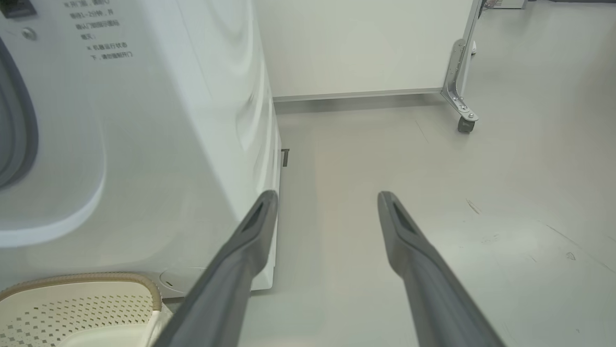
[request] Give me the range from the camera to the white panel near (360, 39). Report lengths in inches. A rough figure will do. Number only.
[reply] 28
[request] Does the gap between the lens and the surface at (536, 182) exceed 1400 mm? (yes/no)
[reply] No.
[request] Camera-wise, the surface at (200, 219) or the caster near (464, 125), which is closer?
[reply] surface at (200, 219)
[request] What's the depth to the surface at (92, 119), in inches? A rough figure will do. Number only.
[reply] 8
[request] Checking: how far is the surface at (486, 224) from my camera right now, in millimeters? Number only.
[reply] 501
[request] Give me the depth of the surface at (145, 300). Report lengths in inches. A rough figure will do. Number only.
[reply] 14
